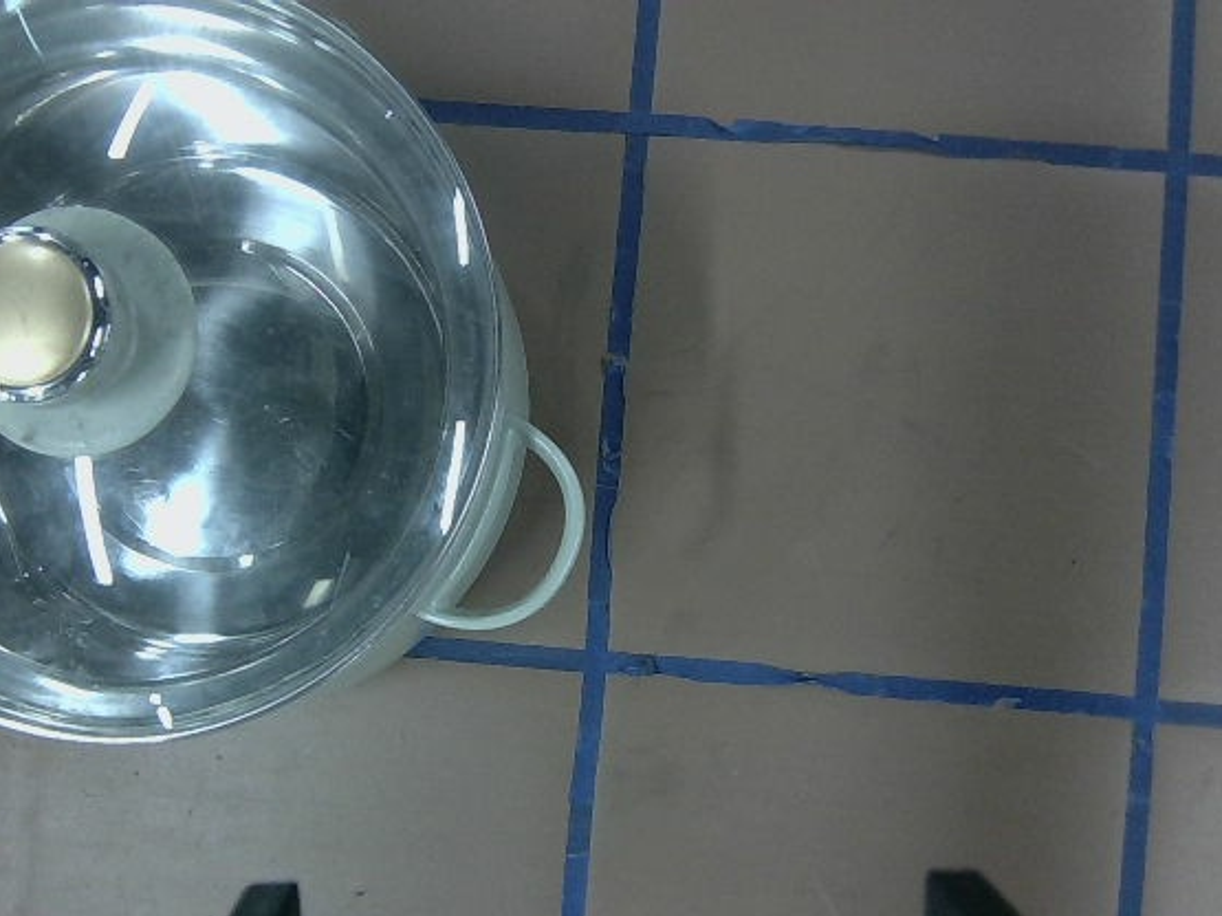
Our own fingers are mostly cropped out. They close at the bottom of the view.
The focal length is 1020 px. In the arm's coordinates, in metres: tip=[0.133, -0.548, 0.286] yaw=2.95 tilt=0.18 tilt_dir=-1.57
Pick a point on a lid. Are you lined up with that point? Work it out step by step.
Lid: pixel (161, 335)
Going straight down, the gripper lands at: (586, 718)
Gap right in the picture ≈ -0.117 m
Gap up in the picture ≈ 0.124 m
Picture right, in the arm's axes = (cos(yaw), sin(yaw)) = (cos(2.95), sin(2.95)) = (-0.982, 0.190)
Picture up, in the arm's axes = (-sin(yaw), cos(yaw)) = (-0.190, -0.982)
Move = gap right * picture right + gap up * picture up = -0.117 * (-0.982, 0.190) + 0.124 * (-0.190, -0.982) = (0.091, -0.144) m
Target = tip + move = (0.133, -0.548) + (0.091, -0.144) = (0.224, -0.692) m
Distance to move = sqrt(0.091^2 + (-0.144)^2) = 0.170 m
Lined up (within 0.02 m)? 0.170 >= 0.02, so no
